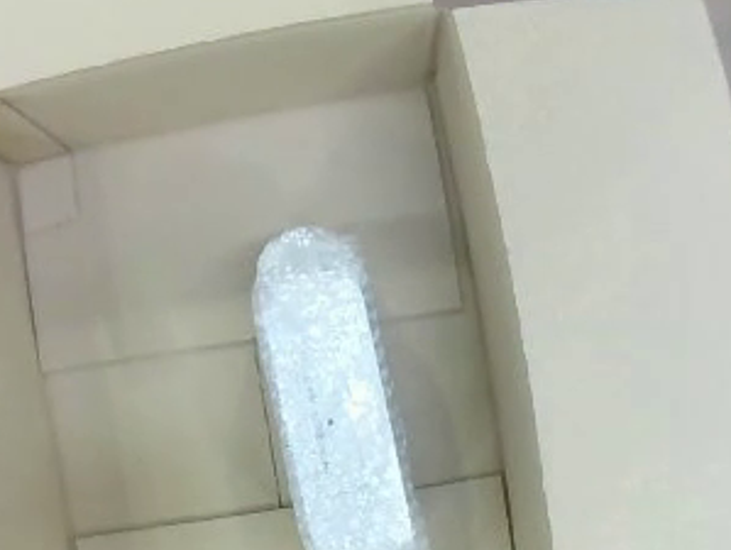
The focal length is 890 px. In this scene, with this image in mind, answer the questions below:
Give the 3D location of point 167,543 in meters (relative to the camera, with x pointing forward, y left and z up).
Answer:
(0.462, 0.108, -0.148)

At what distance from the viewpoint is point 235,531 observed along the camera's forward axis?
0.463 m

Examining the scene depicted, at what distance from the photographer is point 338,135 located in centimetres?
48.0

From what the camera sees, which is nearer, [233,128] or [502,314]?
[502,314]

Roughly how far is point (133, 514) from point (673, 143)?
0.339 meters

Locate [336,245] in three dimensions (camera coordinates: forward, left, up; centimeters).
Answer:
(40.5, 1.3, 1.4)

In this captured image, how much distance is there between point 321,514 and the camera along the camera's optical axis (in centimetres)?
38.9

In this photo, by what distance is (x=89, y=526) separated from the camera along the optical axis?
463mm

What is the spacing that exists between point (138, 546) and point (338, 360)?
0.174 metres

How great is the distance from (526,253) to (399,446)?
0.344 feet

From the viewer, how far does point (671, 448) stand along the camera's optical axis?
1.203 ft

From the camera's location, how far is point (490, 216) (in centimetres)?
39.4

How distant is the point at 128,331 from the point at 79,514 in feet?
0.354

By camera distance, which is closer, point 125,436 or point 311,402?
point 311,402

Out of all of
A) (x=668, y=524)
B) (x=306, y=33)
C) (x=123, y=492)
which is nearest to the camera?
(x=668, y=524)

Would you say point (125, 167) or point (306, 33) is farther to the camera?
point (125, 167)

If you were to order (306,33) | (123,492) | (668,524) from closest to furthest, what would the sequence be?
(668,524), (306,33), (123,492)

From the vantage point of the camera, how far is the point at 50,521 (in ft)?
1.427

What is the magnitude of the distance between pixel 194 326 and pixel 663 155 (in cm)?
25.8

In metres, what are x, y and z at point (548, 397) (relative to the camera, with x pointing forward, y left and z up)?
(0.368, -0.078, -0.050)

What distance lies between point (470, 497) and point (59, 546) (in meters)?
0.226

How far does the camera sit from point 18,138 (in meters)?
0.440

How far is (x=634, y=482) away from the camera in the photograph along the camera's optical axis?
366 mm
